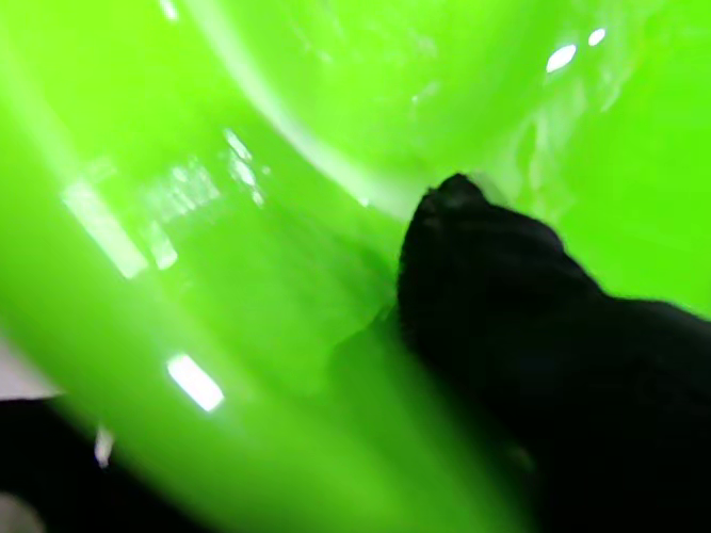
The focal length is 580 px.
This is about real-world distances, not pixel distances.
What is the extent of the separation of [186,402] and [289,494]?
0.01 metres

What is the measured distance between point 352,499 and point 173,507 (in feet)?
0.05

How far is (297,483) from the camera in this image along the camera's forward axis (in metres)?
0.05

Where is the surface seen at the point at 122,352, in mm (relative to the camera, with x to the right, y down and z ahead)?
(-20, 7, 47)

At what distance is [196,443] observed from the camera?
4.9cm

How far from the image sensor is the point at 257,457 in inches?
1.96

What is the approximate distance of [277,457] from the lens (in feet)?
0.17

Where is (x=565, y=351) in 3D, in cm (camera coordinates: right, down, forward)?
(2.0, 0.8, 5.9)

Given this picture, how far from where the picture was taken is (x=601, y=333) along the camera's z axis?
59 millimetres

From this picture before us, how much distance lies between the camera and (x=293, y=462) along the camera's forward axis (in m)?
0.05

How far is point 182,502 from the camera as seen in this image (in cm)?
5.0

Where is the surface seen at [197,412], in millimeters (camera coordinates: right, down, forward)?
(-14, 13, 49)

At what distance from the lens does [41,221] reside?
0.147 ft

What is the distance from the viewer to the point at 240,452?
50mm

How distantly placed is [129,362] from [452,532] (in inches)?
1.28
